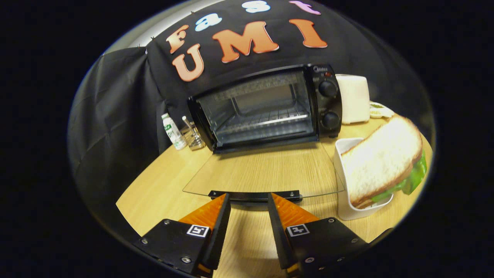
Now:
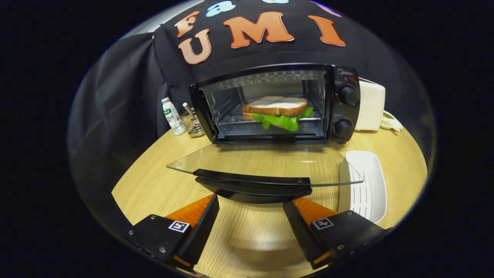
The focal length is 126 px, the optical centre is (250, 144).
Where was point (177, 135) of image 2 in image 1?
[178, 150]
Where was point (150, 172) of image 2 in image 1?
[154, 184]
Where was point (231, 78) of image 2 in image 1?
[224, 90]
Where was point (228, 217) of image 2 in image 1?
[230, 217]
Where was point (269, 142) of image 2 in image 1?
[264, 145]
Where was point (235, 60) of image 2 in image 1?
[227, 74]
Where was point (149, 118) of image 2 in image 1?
[150, 135]
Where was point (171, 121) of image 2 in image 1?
[171, 137]
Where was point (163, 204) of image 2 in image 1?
[167, 210]
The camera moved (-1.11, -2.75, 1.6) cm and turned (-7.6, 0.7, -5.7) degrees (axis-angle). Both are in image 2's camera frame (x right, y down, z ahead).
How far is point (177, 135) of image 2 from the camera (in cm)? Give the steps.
Match in image 1: (178, 150)
Lens distortion: too large to triangulate
Depth ≈ 47.9 cm
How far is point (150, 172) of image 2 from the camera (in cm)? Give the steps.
Match in image 1: (154, 184)
Lens distortion: too large to triangulate
Depth ≈ 30.6 cm
